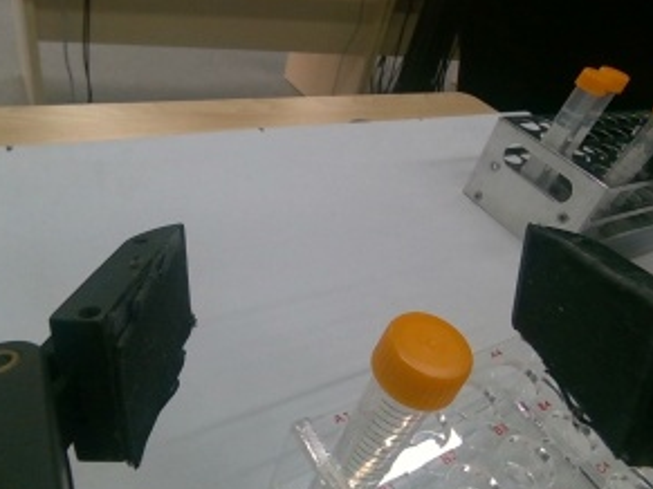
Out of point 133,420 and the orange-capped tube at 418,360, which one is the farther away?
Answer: The orange-capped tube at 418,360 is further.
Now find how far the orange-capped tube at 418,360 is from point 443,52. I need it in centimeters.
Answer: They're about 160.0 centimeters apart.
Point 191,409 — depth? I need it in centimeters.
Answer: 21.3 centimeters from the camera.
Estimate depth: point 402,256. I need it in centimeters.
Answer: 34.2 centimeters.
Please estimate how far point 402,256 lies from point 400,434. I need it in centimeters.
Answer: Estimated: 22.8 centimeters.
